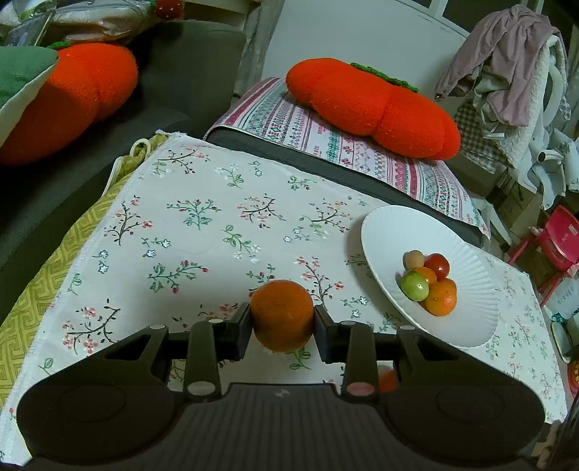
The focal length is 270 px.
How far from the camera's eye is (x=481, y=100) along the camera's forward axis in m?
0.748

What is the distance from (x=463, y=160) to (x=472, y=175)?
145mm

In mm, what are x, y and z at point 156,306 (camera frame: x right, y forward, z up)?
(-101, 197, -47)

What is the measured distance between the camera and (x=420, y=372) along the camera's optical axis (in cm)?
6.2

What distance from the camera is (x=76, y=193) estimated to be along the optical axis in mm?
222

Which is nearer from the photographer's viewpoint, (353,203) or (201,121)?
(353,203)

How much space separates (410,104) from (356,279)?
30.9cm

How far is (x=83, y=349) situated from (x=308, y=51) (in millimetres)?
1922

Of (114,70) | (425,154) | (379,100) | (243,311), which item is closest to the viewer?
(243,311)

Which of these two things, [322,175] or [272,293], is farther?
[322,175]

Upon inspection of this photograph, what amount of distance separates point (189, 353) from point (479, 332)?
29.8cm

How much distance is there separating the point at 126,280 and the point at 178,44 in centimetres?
38.9

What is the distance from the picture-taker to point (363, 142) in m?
0.427

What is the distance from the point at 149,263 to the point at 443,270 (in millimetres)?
322

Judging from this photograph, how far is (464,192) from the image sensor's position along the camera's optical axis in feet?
1.455

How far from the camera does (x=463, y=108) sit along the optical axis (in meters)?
0.925

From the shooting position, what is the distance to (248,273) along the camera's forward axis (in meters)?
0.248

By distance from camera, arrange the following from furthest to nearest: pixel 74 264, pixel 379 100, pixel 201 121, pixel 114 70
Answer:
1. pixel 201 121
2. pixel 379 100
3. pixel 114 70
4. pixel 74 264

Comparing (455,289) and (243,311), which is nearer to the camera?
(243,311)

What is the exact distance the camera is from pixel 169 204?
0.877 ft

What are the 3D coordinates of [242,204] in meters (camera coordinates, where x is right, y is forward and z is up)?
(-0.045, 0.308, 0.050)

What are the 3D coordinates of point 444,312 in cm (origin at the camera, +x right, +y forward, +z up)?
(17.5, 24.7, -6.9)

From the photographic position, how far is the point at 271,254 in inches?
10.71
